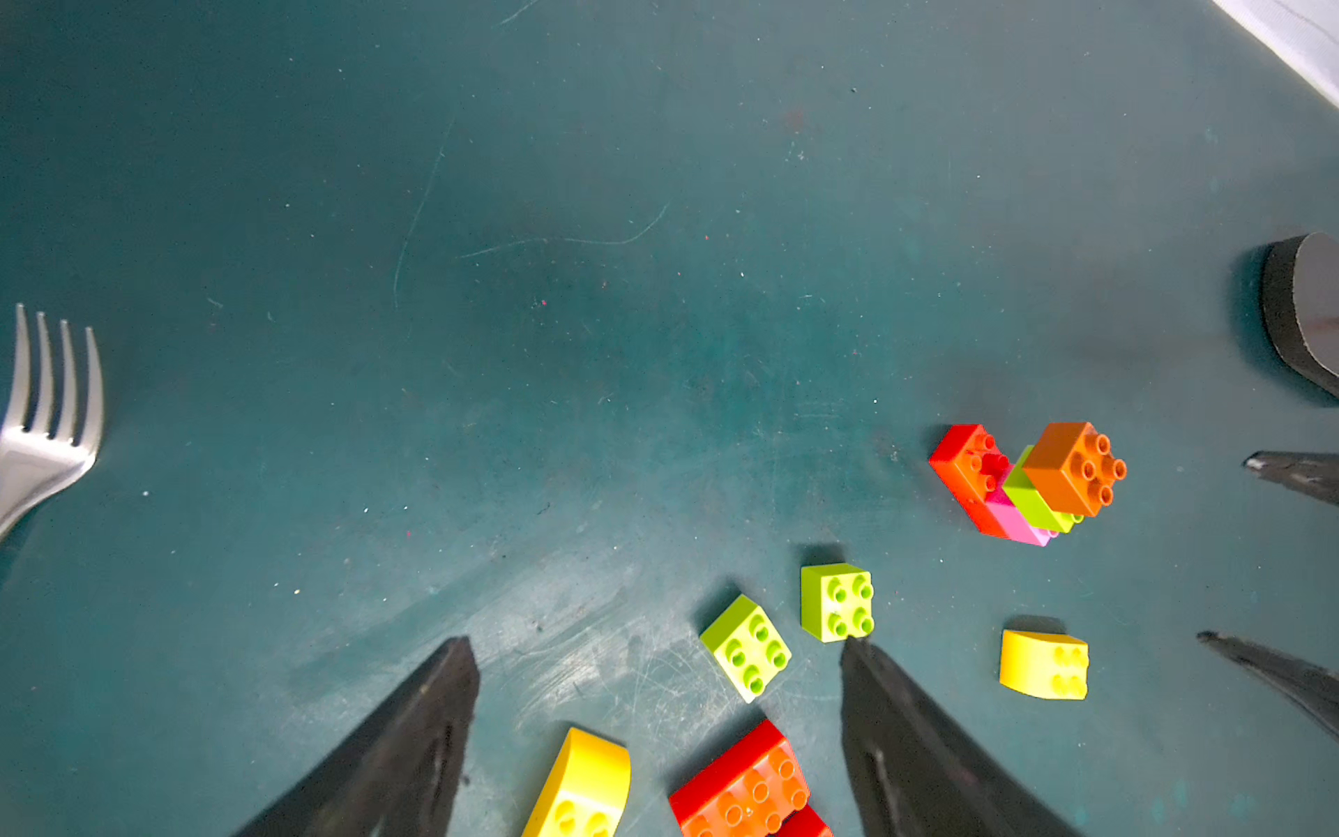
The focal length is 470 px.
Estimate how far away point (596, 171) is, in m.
0.23
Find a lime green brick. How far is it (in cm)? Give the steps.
Pixel: (746, 643)
Endpoints: (721, 667), (774, 627)
Size in pixels = √((774 − 721)² + (667 − 627)²) = 66 px
True size ≈ 3.2 cm
Distance = focal length × true size / size in pixels = 470 × 3.2 / 66 = 22.8 cm
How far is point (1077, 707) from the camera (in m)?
0.32
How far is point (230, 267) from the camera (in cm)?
18.9
